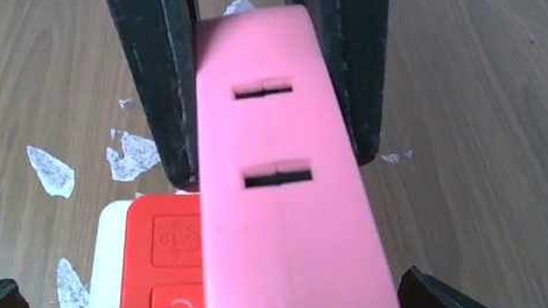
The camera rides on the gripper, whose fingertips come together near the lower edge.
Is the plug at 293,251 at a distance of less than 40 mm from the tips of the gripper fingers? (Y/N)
N.
